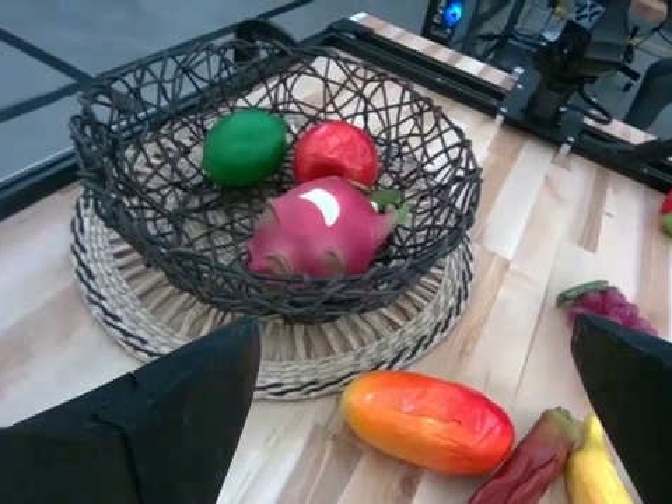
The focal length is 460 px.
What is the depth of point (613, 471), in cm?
31.6
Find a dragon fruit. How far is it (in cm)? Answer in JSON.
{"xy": [322, 230], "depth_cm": 31.7}
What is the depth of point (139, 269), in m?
0.375
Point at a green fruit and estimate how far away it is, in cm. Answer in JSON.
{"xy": [245, 147], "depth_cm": 42.1}
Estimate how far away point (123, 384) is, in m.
0.071
